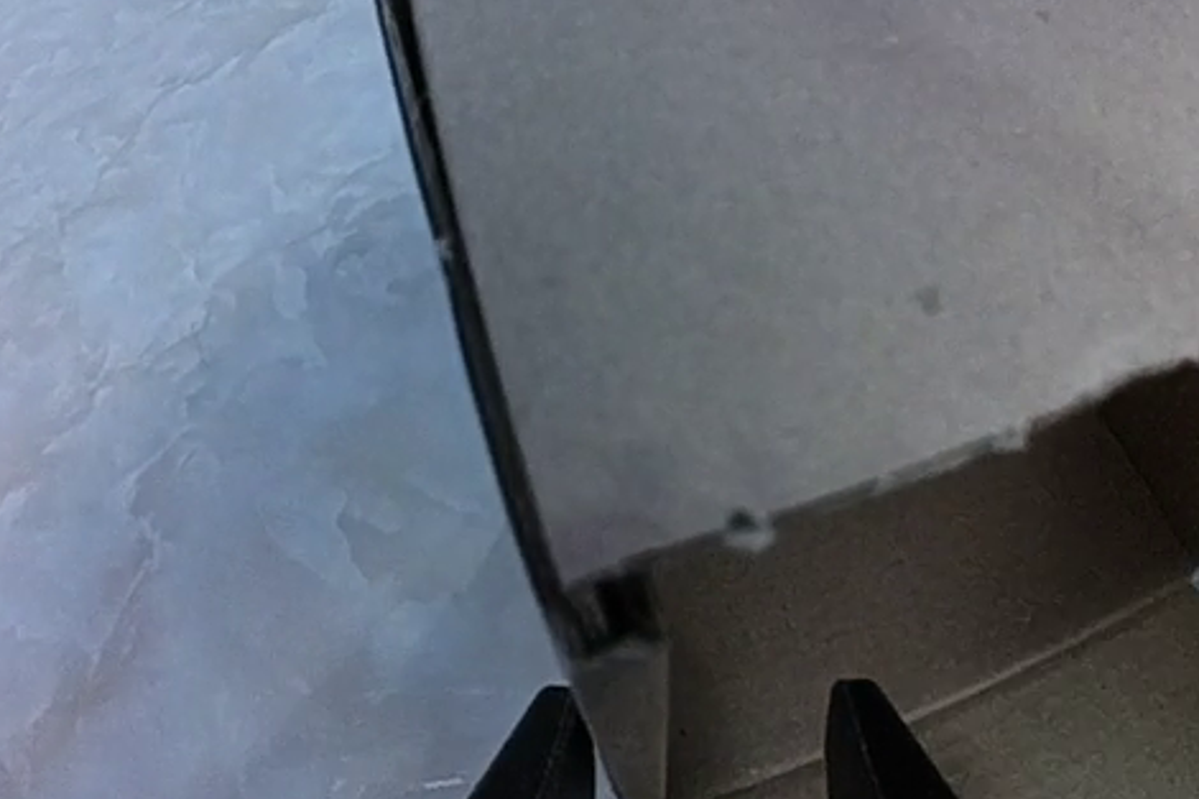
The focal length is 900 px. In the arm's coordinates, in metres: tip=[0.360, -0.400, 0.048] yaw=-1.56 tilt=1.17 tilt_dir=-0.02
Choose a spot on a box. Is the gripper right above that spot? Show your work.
Box: at (1172, 310)
Spot straight below the gripper: (696, 768)
Gap right in the image ≈ 0.030 m
Gap up in the image ≈ 0.013 m
Image right, in the arm's axes = (cos(yaw), sin(yaw)) = (cos(-1.56), sin(-1.56)) = (0.011, -1.000)
Image up, in the arm's axes = (-sin(yaw), cos(yaw)) = (1.000, 0.011)
Move = gap right × image right + gap up × image up = 0.030 × (0.011, -1.000) + 0.013 × (1.000, 0.011) = (0.013, -0.030) m
Goal = tip + move = (0.360, -0.400) + (0.013, -0.030) = (0.373, -0.430) m
Length of the move = √(0.013² + (-0.030)²) = 0.033 m
Lined up (within 0.02 m)? 0.033 ≥ 0.02, so no
